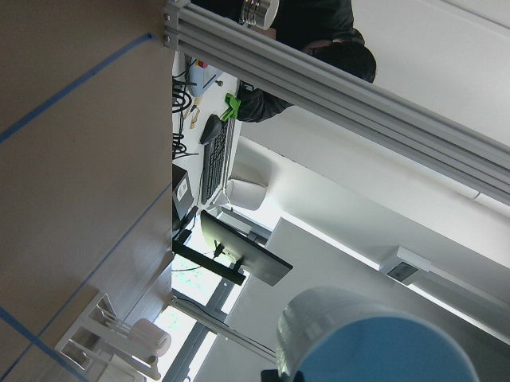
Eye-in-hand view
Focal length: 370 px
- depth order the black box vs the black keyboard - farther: The black keyboard.
